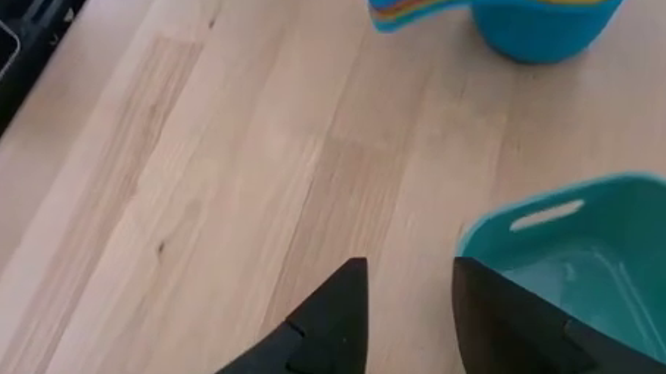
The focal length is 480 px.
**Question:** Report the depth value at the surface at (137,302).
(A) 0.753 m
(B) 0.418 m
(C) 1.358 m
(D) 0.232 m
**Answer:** D

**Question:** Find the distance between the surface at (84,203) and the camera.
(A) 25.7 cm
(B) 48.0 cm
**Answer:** A

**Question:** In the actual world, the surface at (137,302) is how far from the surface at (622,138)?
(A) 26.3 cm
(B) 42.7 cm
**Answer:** A

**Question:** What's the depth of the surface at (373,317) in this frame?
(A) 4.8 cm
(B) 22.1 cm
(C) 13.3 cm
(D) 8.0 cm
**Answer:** B

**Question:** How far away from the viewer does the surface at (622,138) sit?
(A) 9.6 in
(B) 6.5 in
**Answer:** A

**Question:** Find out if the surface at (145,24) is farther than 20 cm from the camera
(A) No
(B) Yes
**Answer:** B

